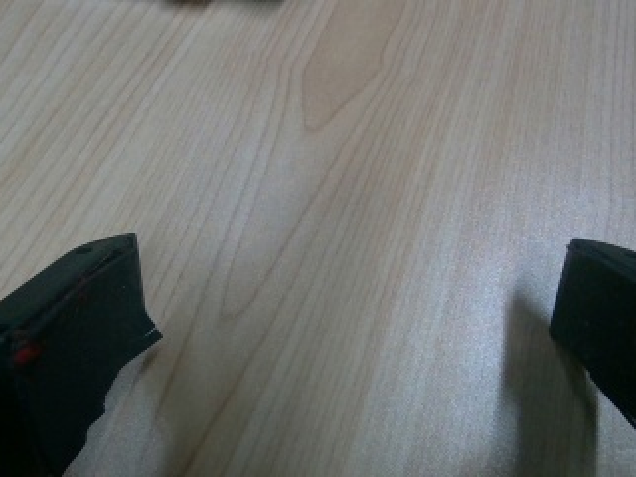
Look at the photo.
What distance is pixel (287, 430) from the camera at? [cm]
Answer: Approximately 9.1 cm
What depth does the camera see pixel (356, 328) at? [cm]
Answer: Approximately 10.0 cm
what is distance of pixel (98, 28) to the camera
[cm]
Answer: Approximately 15.1 cm
